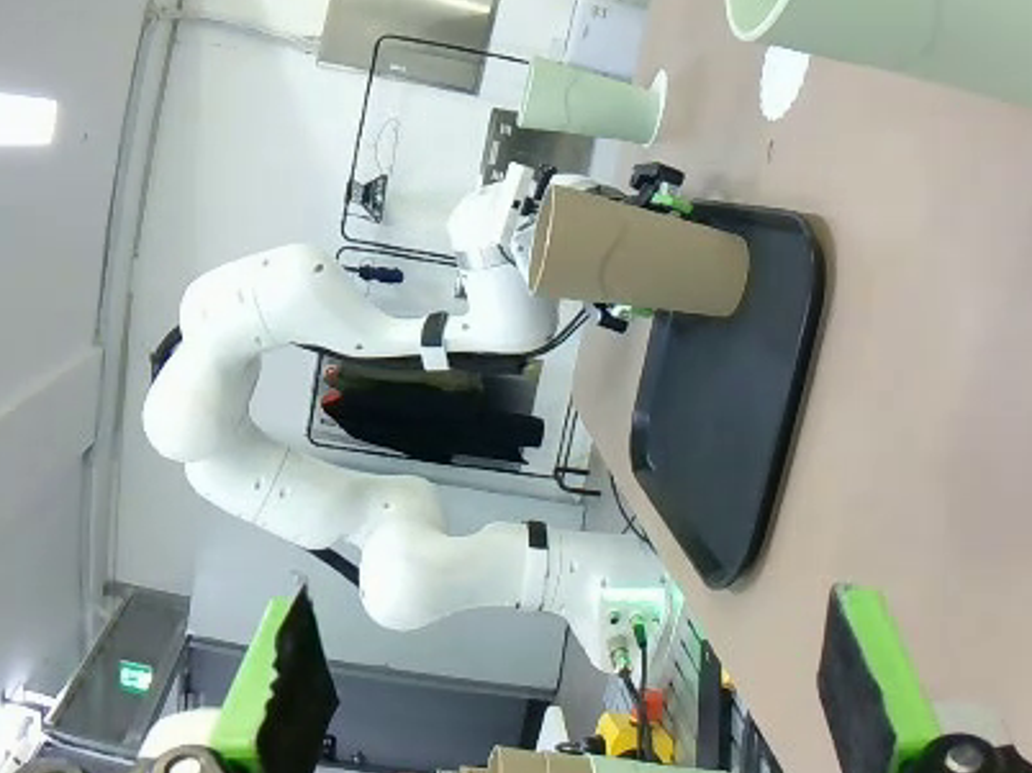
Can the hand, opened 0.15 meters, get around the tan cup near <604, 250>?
Yes.
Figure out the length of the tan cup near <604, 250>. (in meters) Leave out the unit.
0.16
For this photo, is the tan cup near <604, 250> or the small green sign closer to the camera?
tan cup
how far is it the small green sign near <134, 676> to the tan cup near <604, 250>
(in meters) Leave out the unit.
4.69
